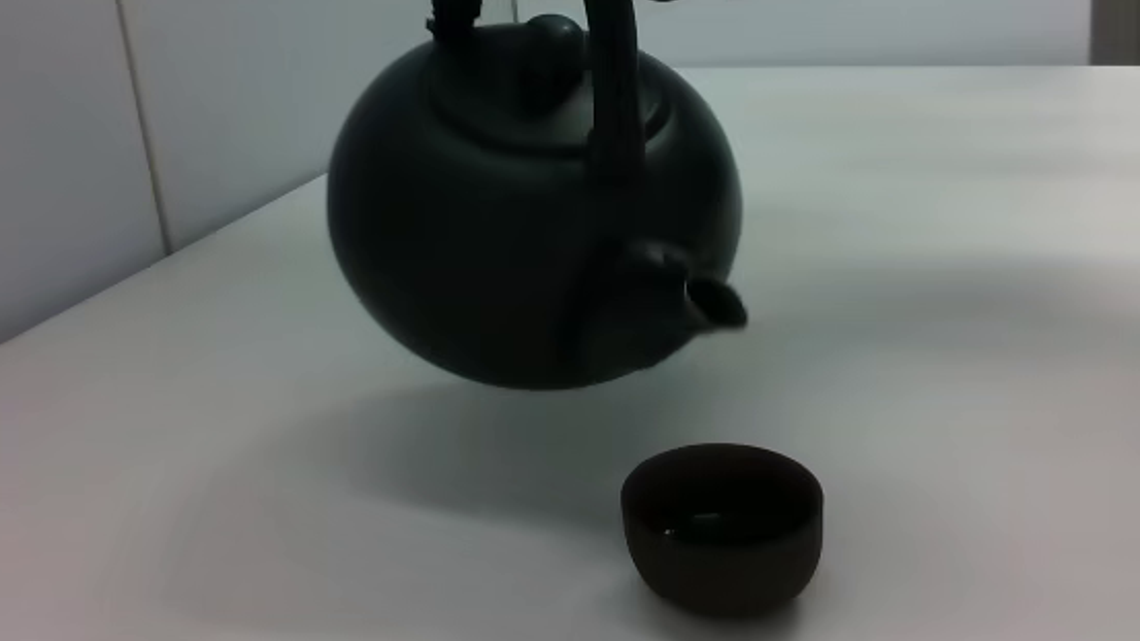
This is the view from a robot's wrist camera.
<question>camera to the teapot seen at (532, 221) distance pls
I need it in centimetres. Roughly is fine.</question>
<answer>Close to 33 cm.</answer>
<question>What width must the gripper clear to close on the small cup seen at (724, 526) in centimetres? Roughly is fine.</question>
<answer>My estimate is 5 cm.</answer>
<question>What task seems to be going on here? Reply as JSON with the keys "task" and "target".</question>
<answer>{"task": "pouring", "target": "small dark cup"}</answer>
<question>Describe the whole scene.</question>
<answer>A dark, round teapot with an overhead handle is held above a white surface, with its spout pointing toward a small dark cup. The cup stands on the surface near the bottom of the view. A pale wall with thin seam lines runs along the left and back.</answer>
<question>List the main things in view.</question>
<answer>Dark teapot, small dark cup, white surface, pale wall</answer>
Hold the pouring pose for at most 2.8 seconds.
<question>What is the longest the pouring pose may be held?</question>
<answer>2.8 seconds</answer>
<question>Distance of the small cup seen at (724, 526) from the lens in centimetres? Roughly is fine.</question>
<answer>Close to 35 cm.</answer>
